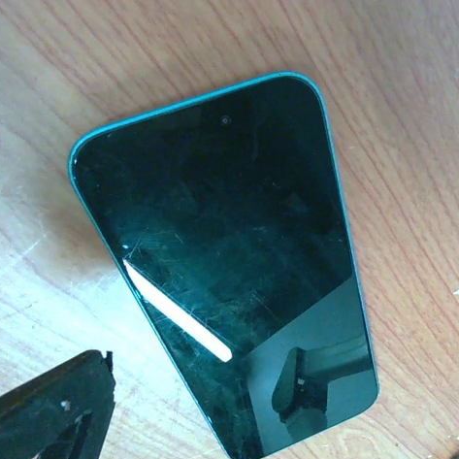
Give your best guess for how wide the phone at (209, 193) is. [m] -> It's about 0.070 m across.
